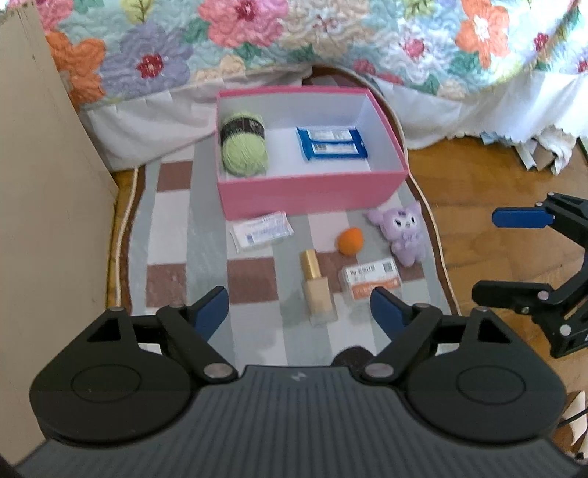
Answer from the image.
Operator: Figure out whether the spot at pixel (498, 286) or the spot at pixel (279, 139) is nearer the camera.
A: the spot at pixel (279, 139)
B: the spot at pixel (498, 286)
Robot: B
Operator: Measure the straight-line distance from the spot at pixel (169, 48) to the spot at pixel (279, 139).
A: 2.7 cm
B: 5.8 cm
C: 12.8 cm
D: 28.1 cm
Robot: D
Operator: What's the distance from my viewpoint to the spot at pixel (168, 60)?
A: 17.3 cm
B: 36.5 cm
Robot: B
